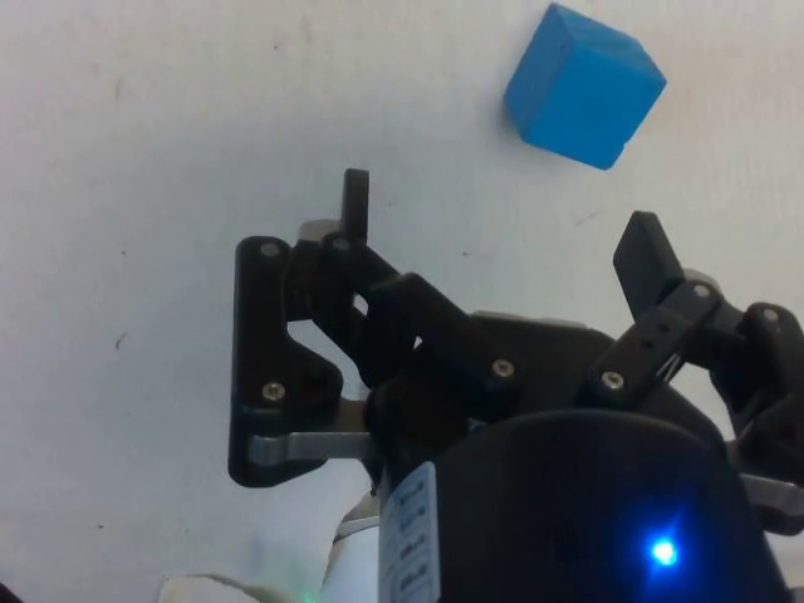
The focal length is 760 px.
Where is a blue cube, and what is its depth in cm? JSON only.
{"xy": [584, 87], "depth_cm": 33.8}
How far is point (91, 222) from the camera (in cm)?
42.9
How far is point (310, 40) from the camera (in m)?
0.369
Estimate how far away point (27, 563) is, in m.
0.650
